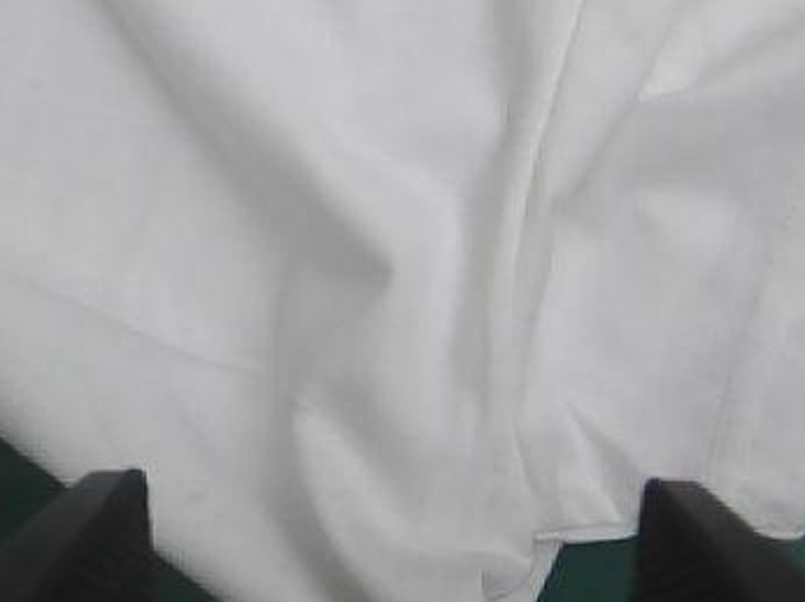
Determine whether the T-shirt seen at (333, 168) is within 240 millimetres of the end-effector fingertips. Answer in JSON. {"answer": true}
